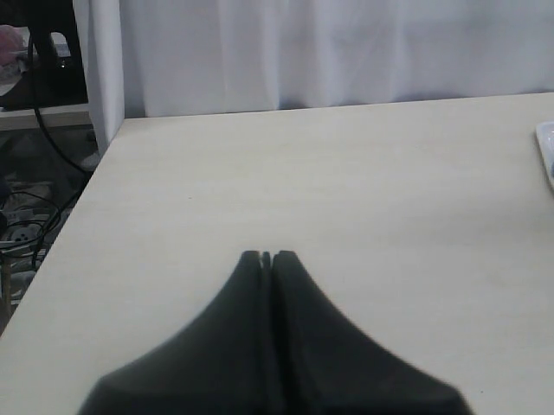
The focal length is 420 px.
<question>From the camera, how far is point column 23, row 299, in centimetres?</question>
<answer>Estimated at 36.6 centimetres.</answer>
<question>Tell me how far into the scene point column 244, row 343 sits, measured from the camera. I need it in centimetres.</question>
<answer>That's 7.0 centimetres.</answer>
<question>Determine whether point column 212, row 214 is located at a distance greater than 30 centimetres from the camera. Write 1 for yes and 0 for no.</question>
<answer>1</answer>
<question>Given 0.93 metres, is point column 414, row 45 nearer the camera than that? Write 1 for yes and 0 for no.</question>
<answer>1</answer>
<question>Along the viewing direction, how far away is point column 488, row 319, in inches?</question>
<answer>The camera is 12.9 inches from point column 488, row 319.</answer>
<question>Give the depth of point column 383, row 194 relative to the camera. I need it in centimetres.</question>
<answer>About 47.2 centimetres.</answer>
